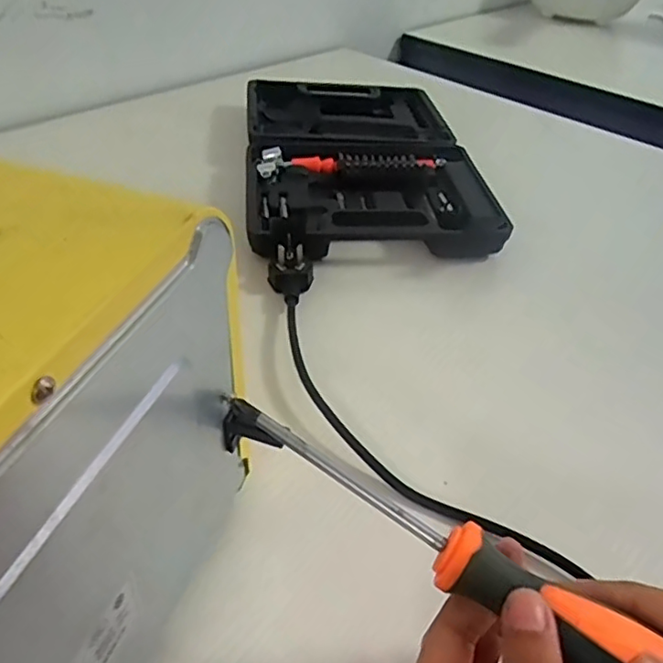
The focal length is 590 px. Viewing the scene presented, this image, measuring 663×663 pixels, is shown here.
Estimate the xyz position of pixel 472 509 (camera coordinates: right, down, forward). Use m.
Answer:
(0.071, 0.090, 0.298)

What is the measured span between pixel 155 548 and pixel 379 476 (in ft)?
0.384

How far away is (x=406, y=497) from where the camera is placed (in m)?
0.307

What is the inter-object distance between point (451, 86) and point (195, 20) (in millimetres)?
503

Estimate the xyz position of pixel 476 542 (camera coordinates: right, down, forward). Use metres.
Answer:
(0.049, 0.071, 0.199)

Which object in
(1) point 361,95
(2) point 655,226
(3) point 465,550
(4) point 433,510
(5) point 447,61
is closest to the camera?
(3) point 465,550

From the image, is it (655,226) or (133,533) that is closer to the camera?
(133,533)

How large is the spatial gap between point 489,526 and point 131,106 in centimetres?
65.4

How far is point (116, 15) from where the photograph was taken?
1053 millimetres

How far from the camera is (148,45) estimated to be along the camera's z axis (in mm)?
1090

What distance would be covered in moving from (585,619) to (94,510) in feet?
0.637

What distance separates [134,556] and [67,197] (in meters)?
0.158

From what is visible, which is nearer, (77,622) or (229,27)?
(77,622)

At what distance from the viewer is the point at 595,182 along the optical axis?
81.3cm

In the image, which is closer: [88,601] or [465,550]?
[465,550]

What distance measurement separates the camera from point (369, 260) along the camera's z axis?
478 millimetres

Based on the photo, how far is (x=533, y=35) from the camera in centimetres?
129.8

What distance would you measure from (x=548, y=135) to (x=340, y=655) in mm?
740

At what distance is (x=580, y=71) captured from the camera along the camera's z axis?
131.7 centimetres

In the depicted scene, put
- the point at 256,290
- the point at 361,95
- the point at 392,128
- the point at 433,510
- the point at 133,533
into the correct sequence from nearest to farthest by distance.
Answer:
the point at 133,533 < the point at 433,510 < the point at 256,290 < the point at 392,128 < the point at 361,95

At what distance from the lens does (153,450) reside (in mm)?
276

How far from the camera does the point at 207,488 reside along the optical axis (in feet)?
0.925

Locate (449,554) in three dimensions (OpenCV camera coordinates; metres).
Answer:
(0.040, 0.076, 0.202)
